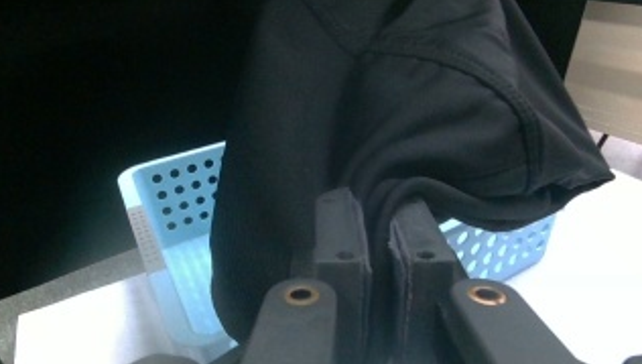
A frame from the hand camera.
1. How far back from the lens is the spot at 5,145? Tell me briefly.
Its depth is about 84.0 centimetres.
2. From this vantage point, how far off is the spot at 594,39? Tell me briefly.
The spot at 594,39 sits about 137.5 centimetres away.
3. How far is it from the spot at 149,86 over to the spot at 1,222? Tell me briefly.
About 44.3 centimetres apart.
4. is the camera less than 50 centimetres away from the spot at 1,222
No.
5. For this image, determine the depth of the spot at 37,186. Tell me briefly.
Maybe 90.6 centimetres.
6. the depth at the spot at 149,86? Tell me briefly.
Maybe 89.2 centimetres.
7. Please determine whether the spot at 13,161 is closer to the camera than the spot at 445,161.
No.
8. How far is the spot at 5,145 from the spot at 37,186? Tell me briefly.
I'd say 10.3 centimetres.
